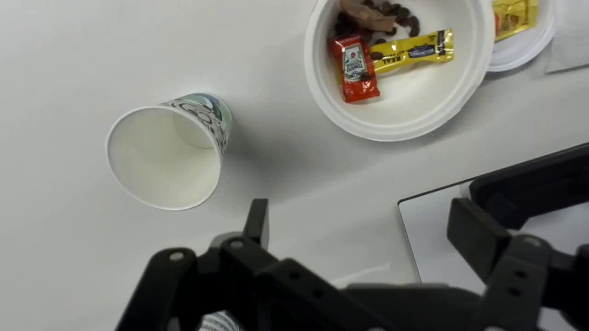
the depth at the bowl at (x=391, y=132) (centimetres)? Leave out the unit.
31.6
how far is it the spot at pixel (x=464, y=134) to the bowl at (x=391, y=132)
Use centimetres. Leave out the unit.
10.3
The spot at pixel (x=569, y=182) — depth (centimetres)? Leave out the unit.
36.2
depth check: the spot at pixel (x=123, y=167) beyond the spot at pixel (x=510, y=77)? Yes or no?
No
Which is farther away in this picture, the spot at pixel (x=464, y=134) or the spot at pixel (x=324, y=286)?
spot at pixel (x=464, y=134)
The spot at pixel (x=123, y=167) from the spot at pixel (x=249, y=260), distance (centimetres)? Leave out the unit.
15.7
